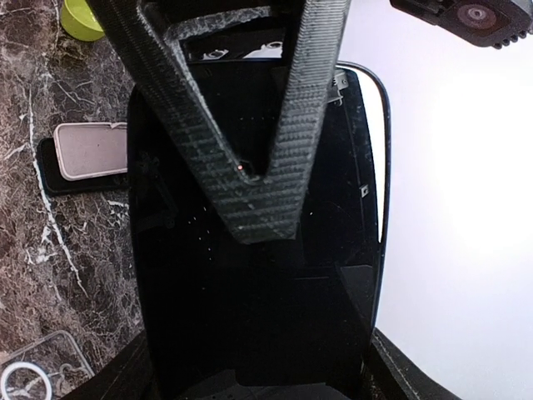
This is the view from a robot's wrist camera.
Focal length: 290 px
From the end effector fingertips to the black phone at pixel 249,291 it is 1.3 in.
